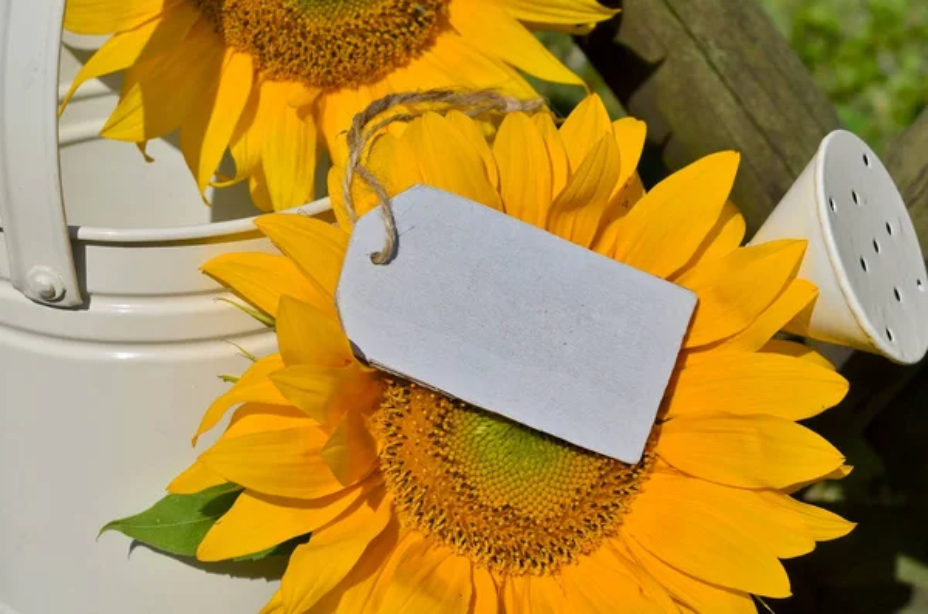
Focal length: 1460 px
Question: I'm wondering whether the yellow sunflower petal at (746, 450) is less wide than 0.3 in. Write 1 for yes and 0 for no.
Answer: 0

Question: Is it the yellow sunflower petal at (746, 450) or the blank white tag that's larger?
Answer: The blank white tag.

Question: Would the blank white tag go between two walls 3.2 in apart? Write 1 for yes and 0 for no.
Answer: 1

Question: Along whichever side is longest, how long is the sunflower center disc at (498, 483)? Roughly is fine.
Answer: 3 in.

